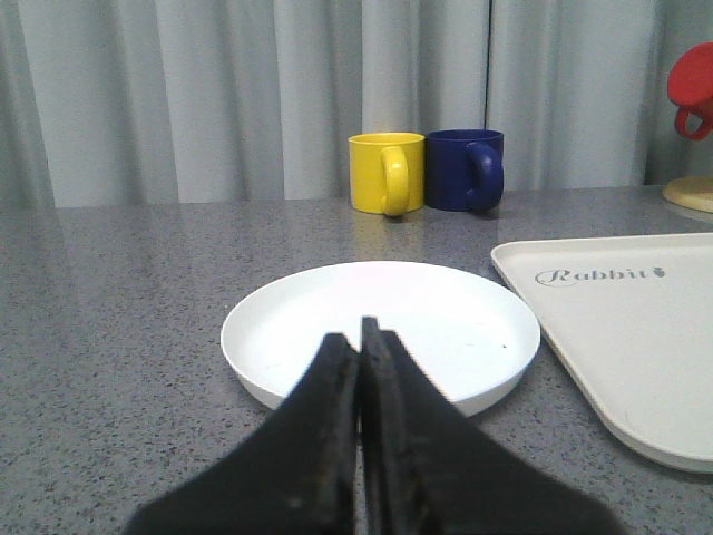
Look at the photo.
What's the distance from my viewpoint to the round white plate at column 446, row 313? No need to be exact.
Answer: Approx. 37 cm.
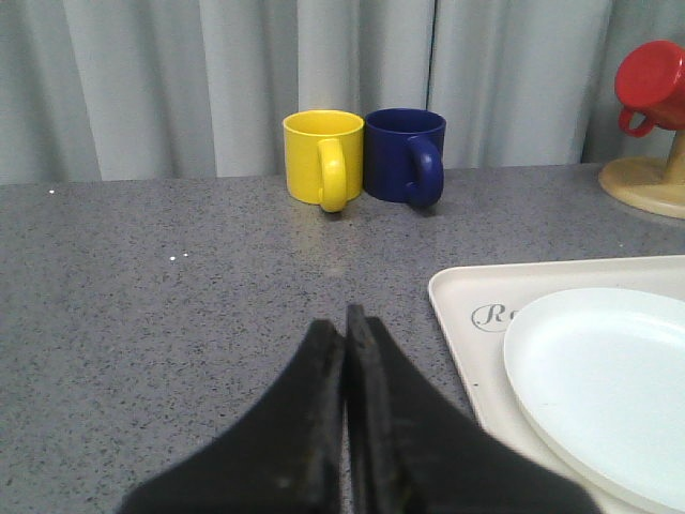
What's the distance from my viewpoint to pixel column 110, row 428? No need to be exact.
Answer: Approx. 32 cm.
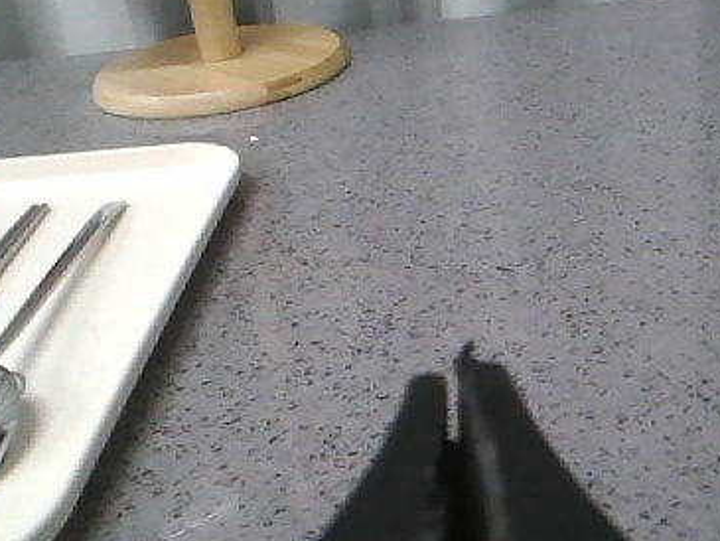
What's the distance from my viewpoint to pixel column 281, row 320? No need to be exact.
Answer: Approx. 33 cm.
